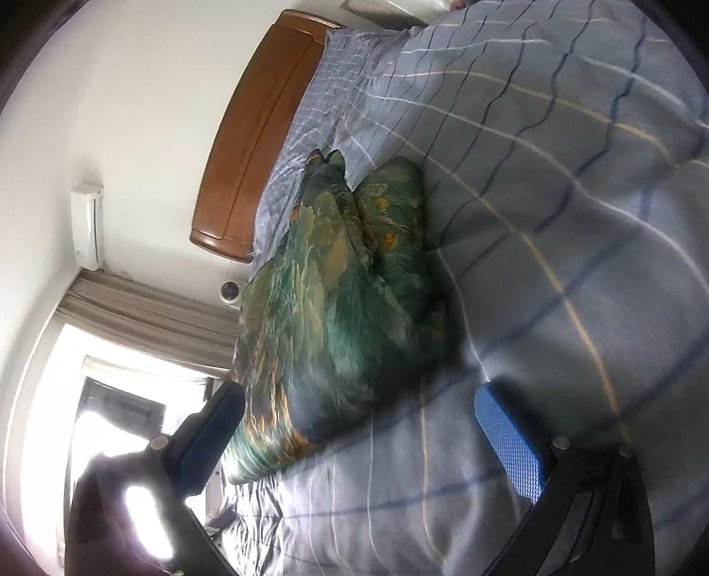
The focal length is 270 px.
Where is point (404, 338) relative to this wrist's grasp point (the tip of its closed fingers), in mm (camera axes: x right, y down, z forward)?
(19, -21, -9)

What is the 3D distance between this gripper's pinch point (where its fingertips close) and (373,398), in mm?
20

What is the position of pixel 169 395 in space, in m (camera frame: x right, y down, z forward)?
(-2.019, 0.981, 2.257)

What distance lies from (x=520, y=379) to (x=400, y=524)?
0.113 metres

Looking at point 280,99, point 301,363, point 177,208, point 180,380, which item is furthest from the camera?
point 180,380

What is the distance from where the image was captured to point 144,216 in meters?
1.648

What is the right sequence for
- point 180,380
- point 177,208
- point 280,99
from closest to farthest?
point 280,99, point 177,208, point 180,380

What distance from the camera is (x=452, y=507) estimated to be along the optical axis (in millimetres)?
100

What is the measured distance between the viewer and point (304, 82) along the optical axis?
3.842 feet

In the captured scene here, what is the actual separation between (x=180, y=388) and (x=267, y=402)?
9.301ft

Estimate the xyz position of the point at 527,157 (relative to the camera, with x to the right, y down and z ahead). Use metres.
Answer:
(0.093, -0.080, 0.113)

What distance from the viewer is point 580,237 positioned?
3.21 inches

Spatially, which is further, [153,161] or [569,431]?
[153,161]

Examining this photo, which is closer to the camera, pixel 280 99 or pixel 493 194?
pixel 493 194

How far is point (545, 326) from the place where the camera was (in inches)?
3.39

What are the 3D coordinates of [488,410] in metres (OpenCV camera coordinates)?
(0.049, 0.040, 0.089)

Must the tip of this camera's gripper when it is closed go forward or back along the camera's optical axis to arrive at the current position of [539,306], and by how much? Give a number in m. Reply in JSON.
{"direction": "back", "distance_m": 0.038}

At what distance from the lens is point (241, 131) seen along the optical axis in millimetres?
1339

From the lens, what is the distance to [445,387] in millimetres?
134

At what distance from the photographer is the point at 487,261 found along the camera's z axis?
12.6 centimetres

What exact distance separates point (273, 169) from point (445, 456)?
1.675 meters

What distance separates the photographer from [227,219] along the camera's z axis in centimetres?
173.9

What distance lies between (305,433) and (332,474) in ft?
0.194

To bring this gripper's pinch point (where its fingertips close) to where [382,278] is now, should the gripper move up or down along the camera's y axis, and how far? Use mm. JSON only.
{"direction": "up", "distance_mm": 49}

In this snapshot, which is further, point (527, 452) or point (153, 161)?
point (153, 161)

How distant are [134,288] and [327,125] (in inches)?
93.81

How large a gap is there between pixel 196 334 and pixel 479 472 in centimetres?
257.2
